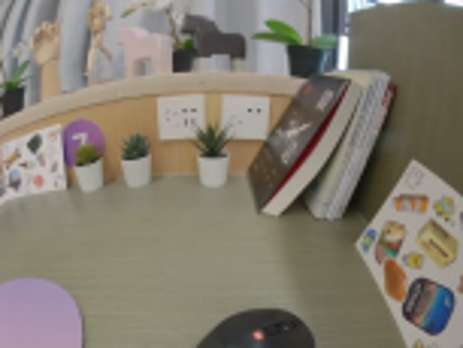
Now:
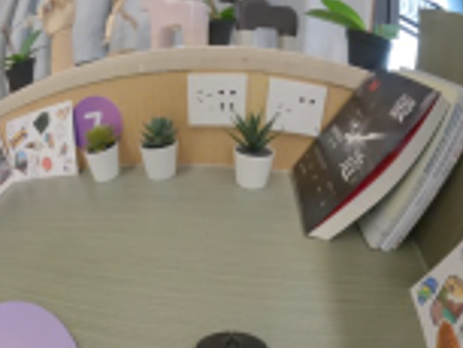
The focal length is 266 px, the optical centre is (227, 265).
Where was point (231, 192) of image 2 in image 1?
[197, 192]
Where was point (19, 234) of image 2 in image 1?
[19, 235]
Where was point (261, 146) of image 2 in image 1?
[219, 150]
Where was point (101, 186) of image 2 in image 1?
[87, 196]
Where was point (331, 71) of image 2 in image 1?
[272, 83]
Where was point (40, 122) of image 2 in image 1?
[33, 143]
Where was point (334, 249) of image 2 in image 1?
[284, 223]
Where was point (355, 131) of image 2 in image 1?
[293, 127]
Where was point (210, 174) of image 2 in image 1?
[179, 179]
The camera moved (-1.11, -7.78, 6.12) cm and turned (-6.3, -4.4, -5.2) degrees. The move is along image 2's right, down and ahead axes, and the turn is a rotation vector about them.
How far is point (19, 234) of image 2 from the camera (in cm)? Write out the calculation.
Match in image 1: (19, 235)
Lens distortion: too large to triangulate
Depth by eye: about 31.3 cm
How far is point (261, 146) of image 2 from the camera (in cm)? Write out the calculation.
Match in image 1: (219, 150)
Lens distortion: too large to triangulate
Depth by eye: about 35.9 cm
